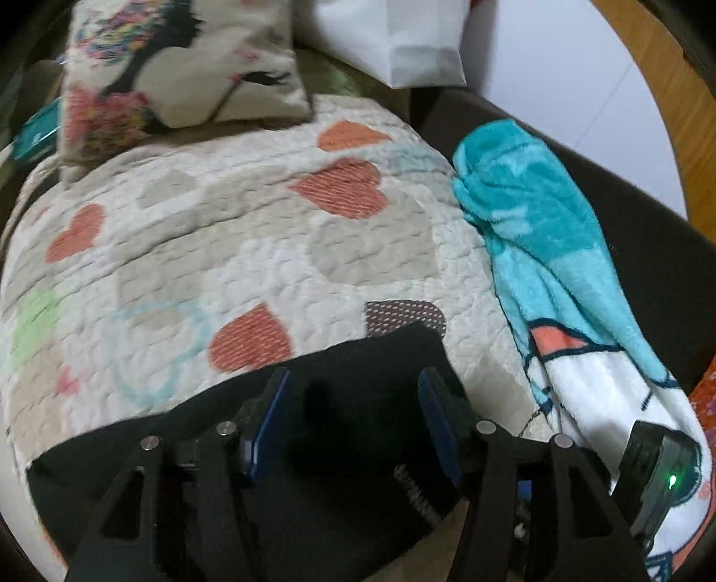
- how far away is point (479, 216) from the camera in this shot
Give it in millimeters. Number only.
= 284
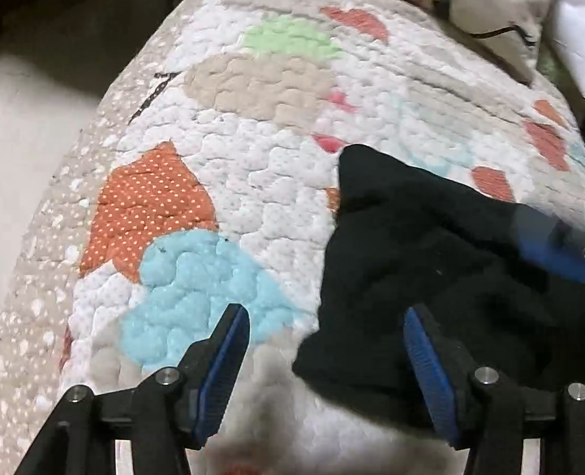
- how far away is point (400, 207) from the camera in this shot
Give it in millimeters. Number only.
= 192
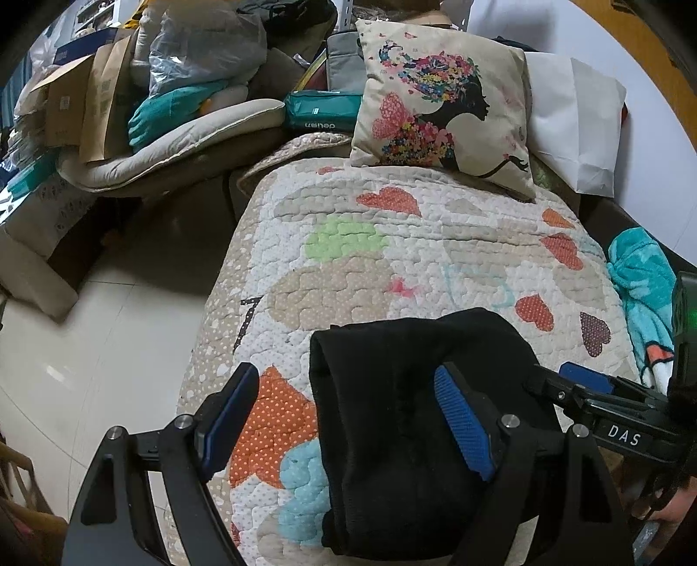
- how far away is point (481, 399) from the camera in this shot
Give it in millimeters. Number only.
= 82
